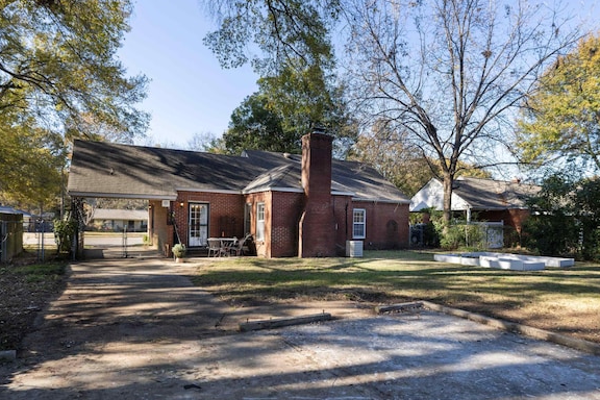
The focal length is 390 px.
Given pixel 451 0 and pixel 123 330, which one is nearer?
pixel 123 330

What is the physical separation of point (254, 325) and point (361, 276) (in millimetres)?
5727

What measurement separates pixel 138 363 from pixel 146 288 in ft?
17.9

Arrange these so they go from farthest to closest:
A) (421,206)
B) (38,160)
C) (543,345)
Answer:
(421,206) > (38,160) > (543,345)

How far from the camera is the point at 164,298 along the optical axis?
27.5ft

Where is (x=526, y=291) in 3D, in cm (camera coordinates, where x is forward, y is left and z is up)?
(881, -516, -207)

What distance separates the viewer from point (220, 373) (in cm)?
421

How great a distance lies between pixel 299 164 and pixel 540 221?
39.9 ft

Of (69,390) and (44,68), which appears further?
(44,68)

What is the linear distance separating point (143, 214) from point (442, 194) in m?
44.7

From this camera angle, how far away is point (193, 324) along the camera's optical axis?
6.33 metres

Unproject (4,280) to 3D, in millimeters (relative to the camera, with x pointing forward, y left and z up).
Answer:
(10070, 7409, -2025)

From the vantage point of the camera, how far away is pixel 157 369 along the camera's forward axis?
4346 mm

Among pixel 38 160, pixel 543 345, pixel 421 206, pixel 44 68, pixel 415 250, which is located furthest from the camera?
pixel 421 206

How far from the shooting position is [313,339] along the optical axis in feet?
18.0

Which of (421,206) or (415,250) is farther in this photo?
(421,206)

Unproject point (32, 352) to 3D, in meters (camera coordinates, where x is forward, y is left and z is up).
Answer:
(4.89, 3.26, -1.86)

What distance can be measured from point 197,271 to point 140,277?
1.75m

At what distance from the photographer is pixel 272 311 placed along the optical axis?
23.1 ft

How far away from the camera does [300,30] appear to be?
32.4 feet

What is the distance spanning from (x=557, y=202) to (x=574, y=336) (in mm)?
15155

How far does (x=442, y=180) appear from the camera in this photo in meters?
27.0

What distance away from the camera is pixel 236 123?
35652mm
